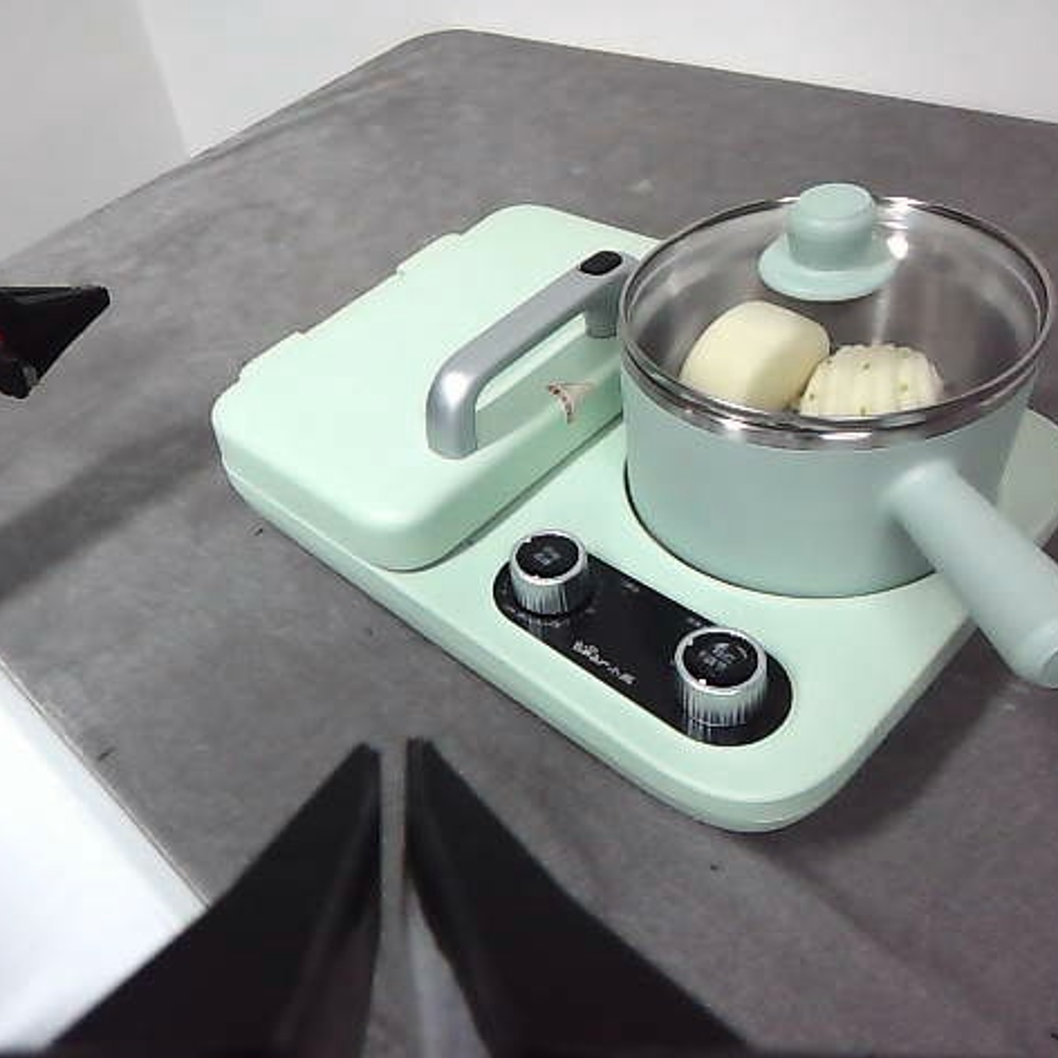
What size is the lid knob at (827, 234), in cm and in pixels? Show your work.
True span ~ 4.2 cm
Opposite edges: (827, 184), (827, 299)
Span in pixels = 299 - 184 = 115 px
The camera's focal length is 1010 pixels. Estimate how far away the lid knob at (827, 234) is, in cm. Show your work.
Distance from the camera = focal length * true span / span in pixels = 1010 * 4.2 / 115 = 36.9 cm
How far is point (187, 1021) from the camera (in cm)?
6.9
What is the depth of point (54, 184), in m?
1.57
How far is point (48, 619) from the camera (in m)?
0.57
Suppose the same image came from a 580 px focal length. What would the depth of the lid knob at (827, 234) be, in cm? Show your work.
Distance from the camera = focal length * true span / span in pixels = 580 * 4.2 / 115 = 21.2 cm
